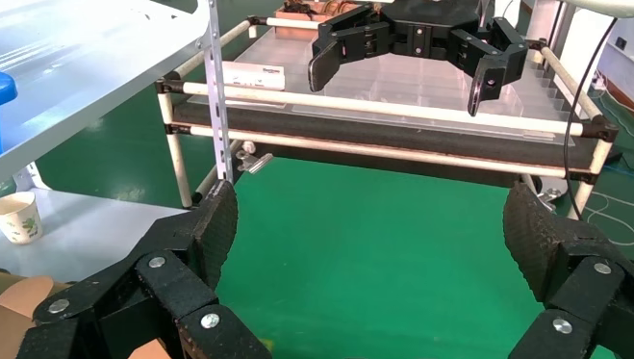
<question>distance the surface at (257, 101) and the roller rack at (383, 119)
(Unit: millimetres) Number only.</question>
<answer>325</answer>
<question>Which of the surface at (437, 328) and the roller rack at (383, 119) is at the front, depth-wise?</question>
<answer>surface at (437, 328)</answer>
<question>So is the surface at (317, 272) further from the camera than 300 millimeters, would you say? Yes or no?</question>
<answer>yes</answer>
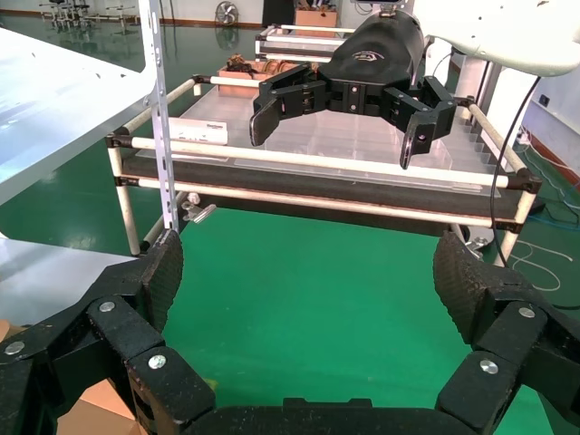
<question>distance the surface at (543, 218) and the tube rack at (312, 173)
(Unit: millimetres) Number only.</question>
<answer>1931</answer>
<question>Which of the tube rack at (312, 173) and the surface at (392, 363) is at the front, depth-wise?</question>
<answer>surface at (392, 363)</answer>
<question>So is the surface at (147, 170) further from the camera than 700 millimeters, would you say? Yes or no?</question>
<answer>yes</answer>
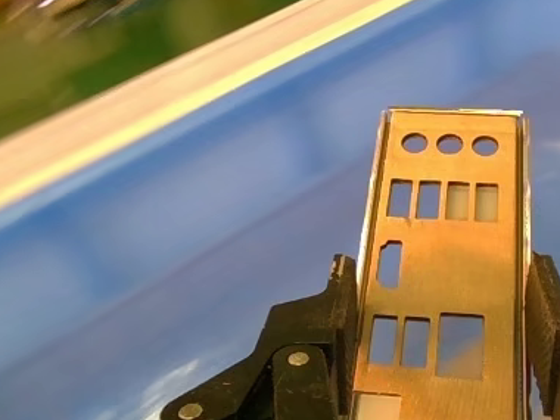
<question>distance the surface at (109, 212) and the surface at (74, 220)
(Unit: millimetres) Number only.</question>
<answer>16</answer>
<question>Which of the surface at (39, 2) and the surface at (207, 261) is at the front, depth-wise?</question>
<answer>surface at (207, 261)</answer>
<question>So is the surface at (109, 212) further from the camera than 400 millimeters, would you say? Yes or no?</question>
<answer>no</answer>
